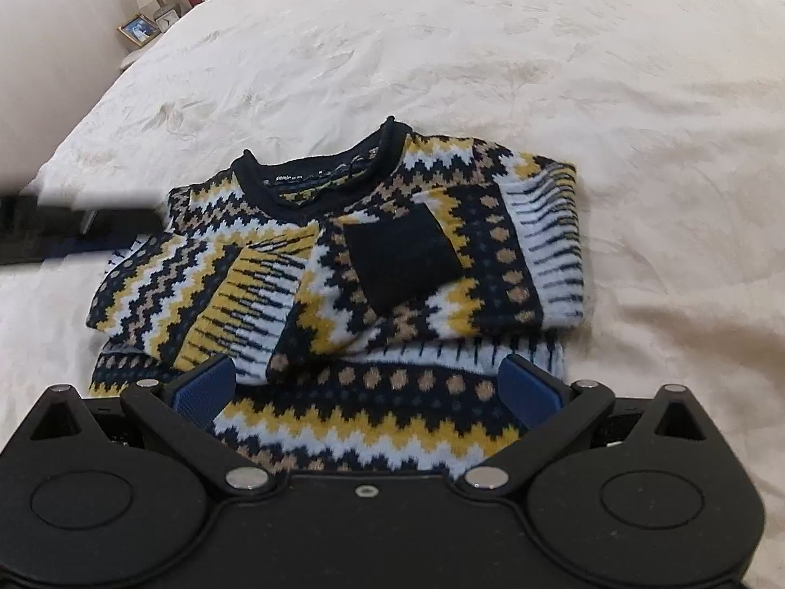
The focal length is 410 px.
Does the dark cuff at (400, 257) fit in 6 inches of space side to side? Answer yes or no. yes
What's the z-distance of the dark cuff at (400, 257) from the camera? 26.4 centimeters
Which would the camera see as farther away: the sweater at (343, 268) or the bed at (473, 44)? the bed
